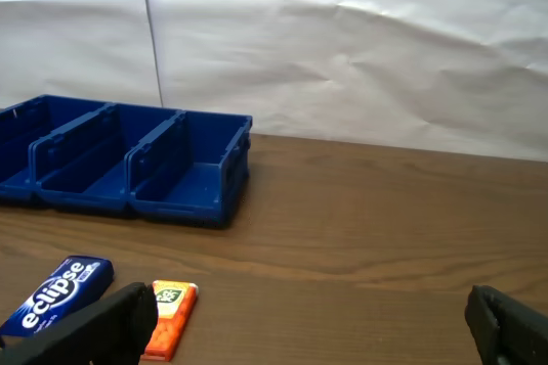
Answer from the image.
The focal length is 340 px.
> Fill the blank with right or left so the sentence is incorrect for the camera view: 'The gripper is not to the ___ of the pack near 55,297.'
1: right
2: left
1
> Sweeping your eyes across from the right edge, would the pack near 55,297 be seen before or after the midpoint?
1: after
2: before
1
